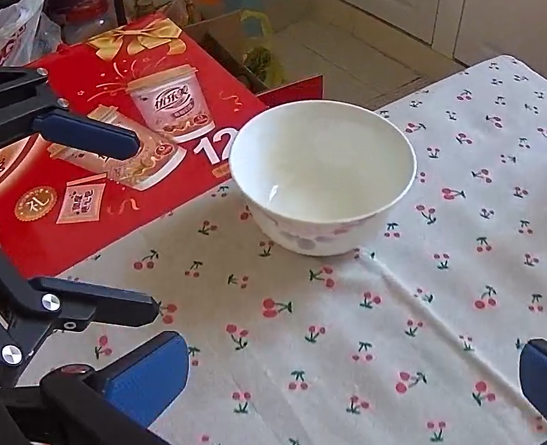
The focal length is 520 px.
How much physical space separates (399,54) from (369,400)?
1426 mm

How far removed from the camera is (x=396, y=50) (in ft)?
4.933

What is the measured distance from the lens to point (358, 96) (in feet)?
4.646

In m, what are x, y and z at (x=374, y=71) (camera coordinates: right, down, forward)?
(0.300, -0.462, 1.501)

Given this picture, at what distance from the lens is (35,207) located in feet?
1.336

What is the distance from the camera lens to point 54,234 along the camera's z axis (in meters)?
0.383

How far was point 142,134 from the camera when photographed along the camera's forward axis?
1.516ft

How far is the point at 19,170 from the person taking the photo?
44.2cm

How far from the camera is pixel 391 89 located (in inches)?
56.54

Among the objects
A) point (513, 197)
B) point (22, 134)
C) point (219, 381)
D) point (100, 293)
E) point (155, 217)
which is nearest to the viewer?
point (100, 293)

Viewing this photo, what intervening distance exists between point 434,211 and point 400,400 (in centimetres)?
14.3

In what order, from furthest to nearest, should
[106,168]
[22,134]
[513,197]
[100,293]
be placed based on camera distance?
[106,168] → [513,197] → [22,134] → [100,293]

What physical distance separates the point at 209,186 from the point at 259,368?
0.175 metres

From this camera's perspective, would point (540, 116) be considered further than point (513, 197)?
Yes

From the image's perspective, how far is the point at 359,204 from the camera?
0.350m

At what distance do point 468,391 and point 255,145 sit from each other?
0.651 ft

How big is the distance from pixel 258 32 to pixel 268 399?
126.4 cm

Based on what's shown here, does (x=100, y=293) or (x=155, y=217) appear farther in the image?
(x=155, y=217)

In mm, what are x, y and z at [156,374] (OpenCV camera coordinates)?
(-29, 36, 119)

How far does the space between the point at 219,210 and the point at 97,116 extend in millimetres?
213

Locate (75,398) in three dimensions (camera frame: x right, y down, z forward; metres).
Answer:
(-0.036, 0.031, 0.083)

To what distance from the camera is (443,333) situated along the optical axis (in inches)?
11.20

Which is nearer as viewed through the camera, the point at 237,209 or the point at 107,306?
the point at 107,306
